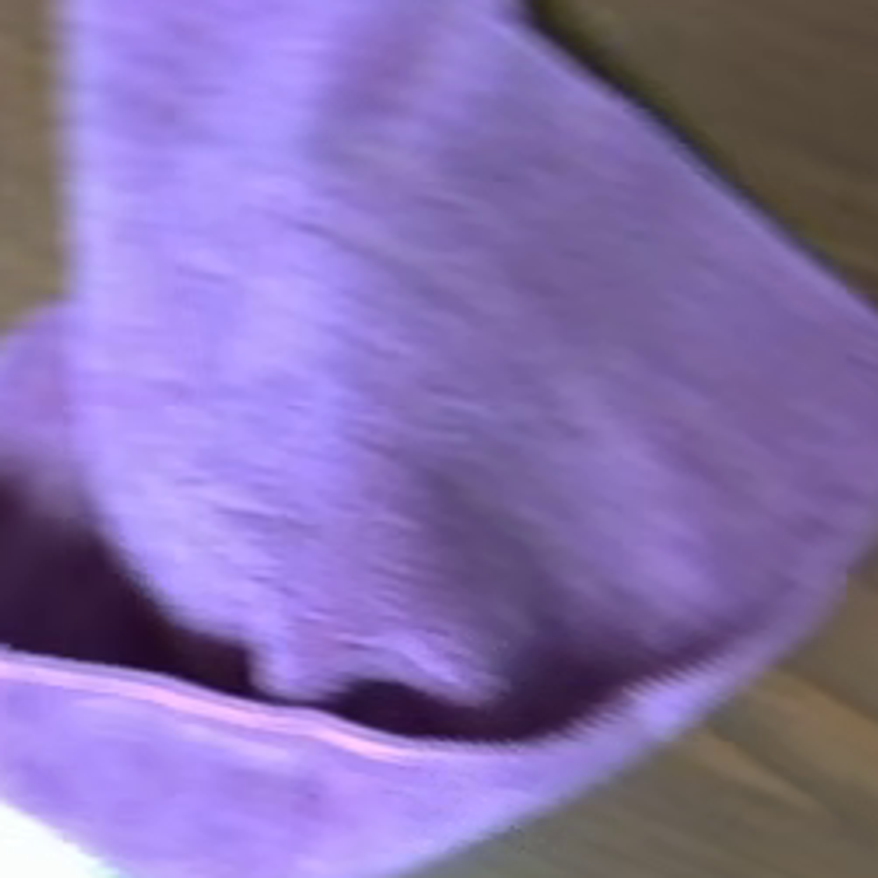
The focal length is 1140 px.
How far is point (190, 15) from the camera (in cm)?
24.7
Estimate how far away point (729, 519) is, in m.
0.244
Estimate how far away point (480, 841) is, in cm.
25.3
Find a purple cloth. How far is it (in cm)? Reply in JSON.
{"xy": [442, 452], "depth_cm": 24.8}
